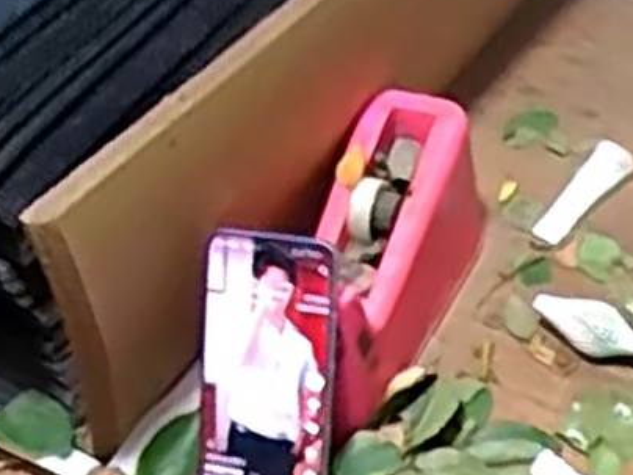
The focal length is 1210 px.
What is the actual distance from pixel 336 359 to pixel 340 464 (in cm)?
7.1

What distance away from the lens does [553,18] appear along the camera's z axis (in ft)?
3.24

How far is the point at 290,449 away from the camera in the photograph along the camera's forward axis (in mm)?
656

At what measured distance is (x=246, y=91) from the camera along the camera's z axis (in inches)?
26.26

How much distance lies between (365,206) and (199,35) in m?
0.14

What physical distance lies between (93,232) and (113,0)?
0.485 feet

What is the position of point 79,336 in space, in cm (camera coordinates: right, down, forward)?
(-12.2, 5.1, 63.3)

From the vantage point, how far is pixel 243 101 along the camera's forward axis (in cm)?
66.7

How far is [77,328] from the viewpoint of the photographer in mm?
627

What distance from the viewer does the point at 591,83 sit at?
0.93 m

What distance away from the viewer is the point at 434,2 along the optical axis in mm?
809

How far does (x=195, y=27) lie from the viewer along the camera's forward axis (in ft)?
2.38

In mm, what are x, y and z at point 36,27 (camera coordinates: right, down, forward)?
(-145, -109, 638)

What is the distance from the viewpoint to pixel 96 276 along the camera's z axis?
609 mm

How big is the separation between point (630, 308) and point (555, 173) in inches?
6.48

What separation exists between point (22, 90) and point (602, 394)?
1.203ft

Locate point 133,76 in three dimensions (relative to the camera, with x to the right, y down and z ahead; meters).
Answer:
(-0.102, -0.091, 0.689)
